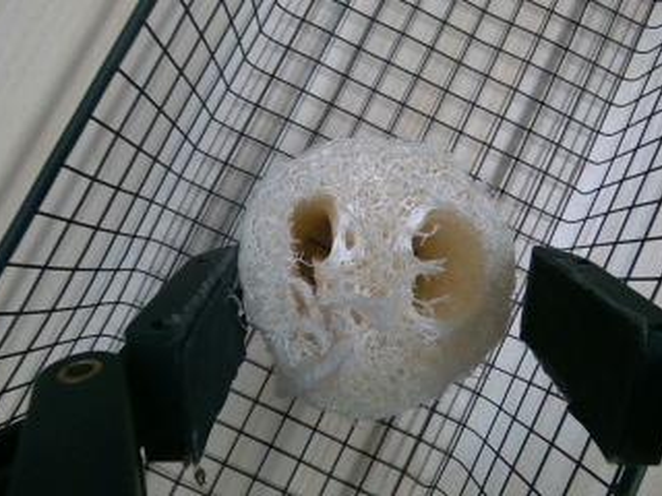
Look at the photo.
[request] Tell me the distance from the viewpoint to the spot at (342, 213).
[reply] 8.4 cm
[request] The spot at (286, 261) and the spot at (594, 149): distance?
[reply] 16.0 cm
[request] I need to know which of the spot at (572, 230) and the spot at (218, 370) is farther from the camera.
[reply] the spot at (572, 230)
